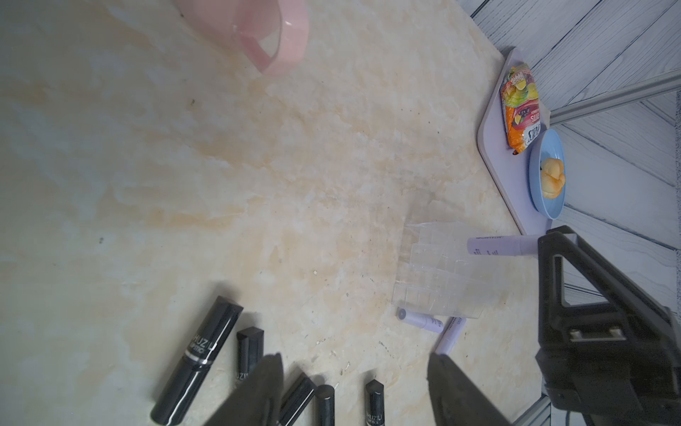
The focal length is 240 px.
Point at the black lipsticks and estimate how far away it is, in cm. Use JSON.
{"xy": [197, 354], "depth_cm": 15.8}
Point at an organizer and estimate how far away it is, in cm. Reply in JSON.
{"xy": [438, 280], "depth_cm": 33.8}
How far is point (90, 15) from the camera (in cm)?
13.9
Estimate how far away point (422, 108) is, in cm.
32.2
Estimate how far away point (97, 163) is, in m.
0.140
